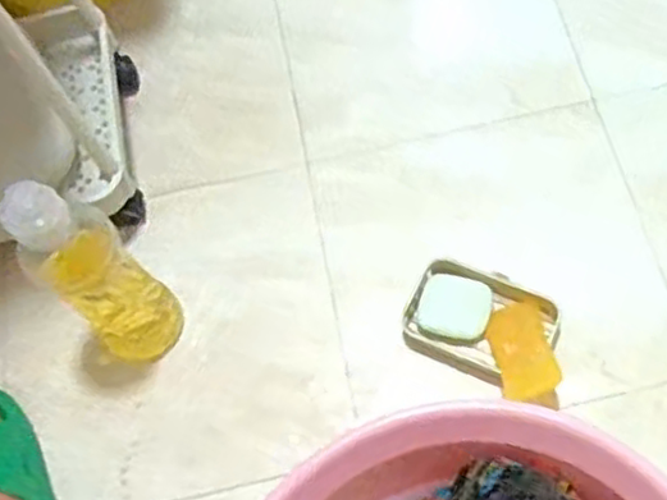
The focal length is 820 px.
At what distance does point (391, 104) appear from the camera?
0.85 m

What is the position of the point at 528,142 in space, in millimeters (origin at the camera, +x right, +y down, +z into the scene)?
(193, -107, 801)

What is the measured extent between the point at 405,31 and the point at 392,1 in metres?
0.05

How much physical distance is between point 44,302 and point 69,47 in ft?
0.84

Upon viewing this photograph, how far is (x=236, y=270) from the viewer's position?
2.604 ft

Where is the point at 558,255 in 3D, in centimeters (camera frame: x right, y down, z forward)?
(21.0, 0.5, 74.8)

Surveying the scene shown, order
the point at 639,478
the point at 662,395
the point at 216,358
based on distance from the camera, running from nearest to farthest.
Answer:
the point at 639,478
the point at 662,395
the point at 216,358

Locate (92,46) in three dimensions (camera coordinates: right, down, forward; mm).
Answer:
(-236, -202, 852)

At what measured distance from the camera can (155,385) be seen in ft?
2.47

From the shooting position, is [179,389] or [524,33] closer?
[179,389]

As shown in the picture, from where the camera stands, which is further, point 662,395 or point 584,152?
point 584,152

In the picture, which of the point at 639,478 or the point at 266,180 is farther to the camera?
the point at 266,180

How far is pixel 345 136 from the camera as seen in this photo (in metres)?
0.84

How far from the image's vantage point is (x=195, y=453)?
72.6 cm

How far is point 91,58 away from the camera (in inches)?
33.57

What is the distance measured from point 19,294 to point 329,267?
28.9 cm

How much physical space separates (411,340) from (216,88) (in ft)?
1.16

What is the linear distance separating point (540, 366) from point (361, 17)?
1.471ft

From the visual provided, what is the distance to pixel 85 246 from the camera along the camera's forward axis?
26.03 inches

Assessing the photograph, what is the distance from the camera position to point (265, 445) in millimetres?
717

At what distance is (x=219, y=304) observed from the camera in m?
0.78

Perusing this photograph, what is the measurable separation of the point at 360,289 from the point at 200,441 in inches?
7.59

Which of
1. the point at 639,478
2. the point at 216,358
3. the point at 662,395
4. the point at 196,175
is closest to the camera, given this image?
the point at 639,478
